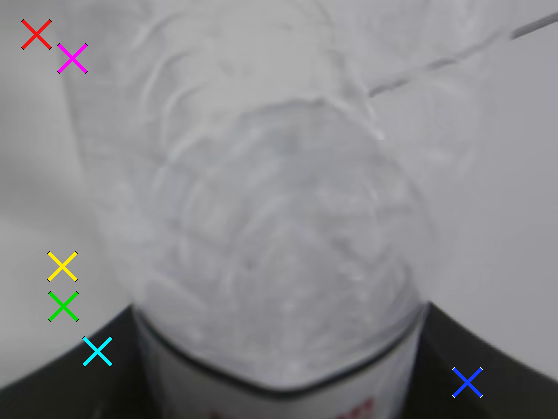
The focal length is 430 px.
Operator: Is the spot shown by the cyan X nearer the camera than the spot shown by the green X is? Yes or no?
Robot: Yes.
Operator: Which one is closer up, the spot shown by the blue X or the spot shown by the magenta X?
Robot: The spot shown by the blue X.
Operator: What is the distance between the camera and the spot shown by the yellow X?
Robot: Approx. 24.0 cm.
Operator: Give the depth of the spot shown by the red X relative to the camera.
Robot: Approx. 26.0 cm.
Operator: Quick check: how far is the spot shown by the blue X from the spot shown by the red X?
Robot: Approx. 29.1 cm.
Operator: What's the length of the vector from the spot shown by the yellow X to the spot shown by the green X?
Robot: Approx. 2.2 cm.
